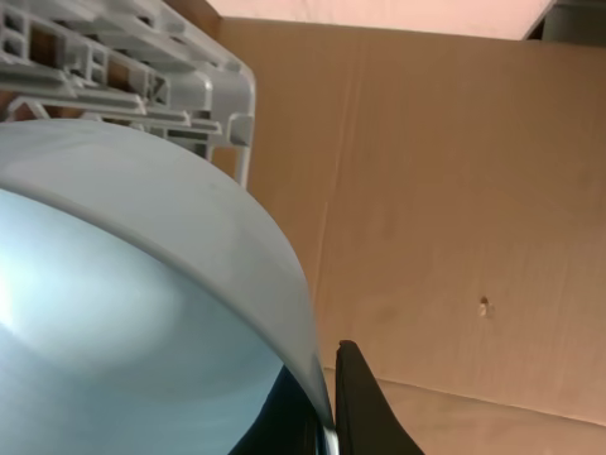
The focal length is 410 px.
Question: The surface at <379, 360> is how far from the surface at <106, 220>?
Answer: 46.6 cm.

Question: The surface at <256, 172> is how far from the surface at <575, 339>?
Answer: 41.1 cm.

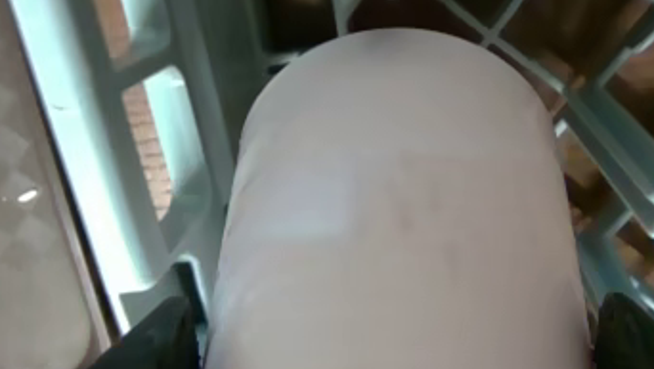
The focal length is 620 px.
Question: The surface at <521, 106> is how far from the surface at <190, 146>?
Answer: 8.0 cm.

Question: The surface at <178, 339> is how far from the surface at <341, 201>?
Answer: 3.0 cm.

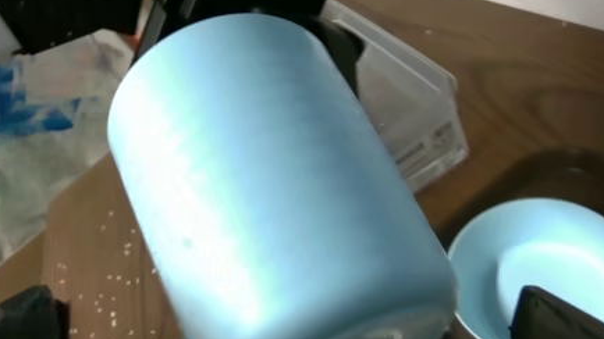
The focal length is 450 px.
Question: The surface at <571, 246> is how far from the surface at <512, 110>?
Answer: 17.0 cm.

Question: The surface at <247, 261> is how far from the surface at <508, 103>?
Answer: 45.7 cm.

